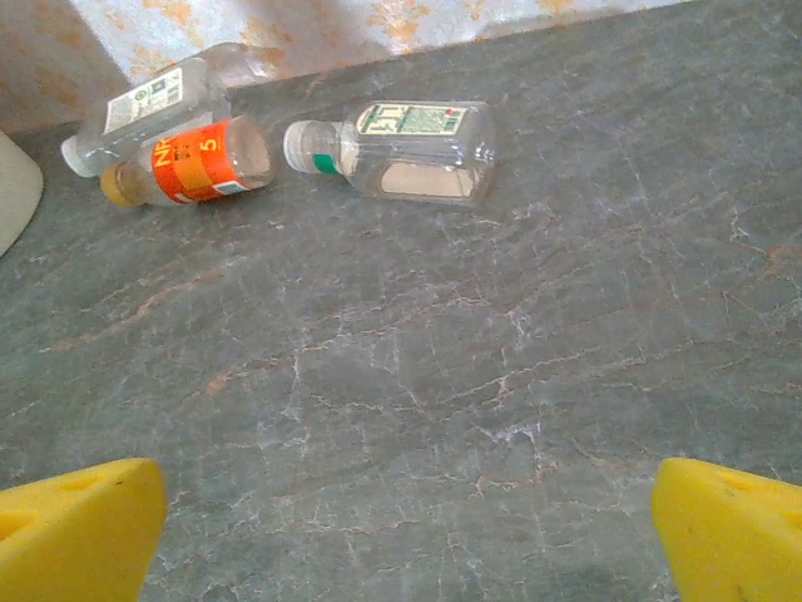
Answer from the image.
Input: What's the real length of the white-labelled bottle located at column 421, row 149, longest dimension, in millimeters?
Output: Probably 164 mm.
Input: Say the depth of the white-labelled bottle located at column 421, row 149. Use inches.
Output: 12.8 in.
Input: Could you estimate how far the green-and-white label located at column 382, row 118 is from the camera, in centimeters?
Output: Looks like 34.3 cm.
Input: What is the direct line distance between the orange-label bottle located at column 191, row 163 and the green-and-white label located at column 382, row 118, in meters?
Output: 0.165 m
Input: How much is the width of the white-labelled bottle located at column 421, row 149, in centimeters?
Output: Looks like 7.1 cm.
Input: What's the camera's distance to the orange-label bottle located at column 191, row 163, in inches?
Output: 15.4 in.
